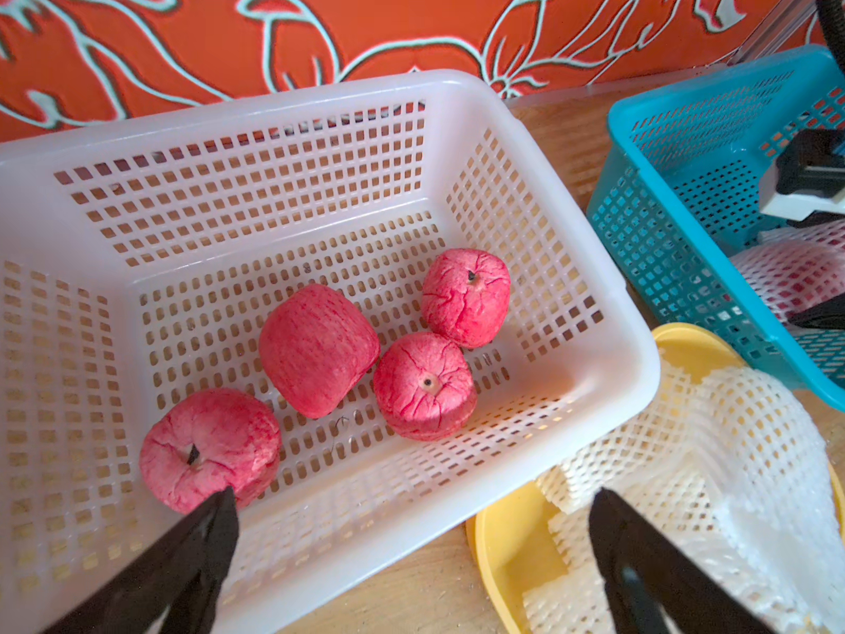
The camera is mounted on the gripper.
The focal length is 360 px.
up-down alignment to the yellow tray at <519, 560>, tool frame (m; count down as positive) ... 0.17
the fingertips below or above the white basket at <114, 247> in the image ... below
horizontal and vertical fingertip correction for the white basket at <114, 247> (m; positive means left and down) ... (0.22, -0.01)
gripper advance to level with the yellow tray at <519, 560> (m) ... 0.08
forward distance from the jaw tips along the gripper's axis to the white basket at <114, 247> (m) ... 0.19
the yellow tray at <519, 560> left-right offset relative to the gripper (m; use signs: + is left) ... -0.07
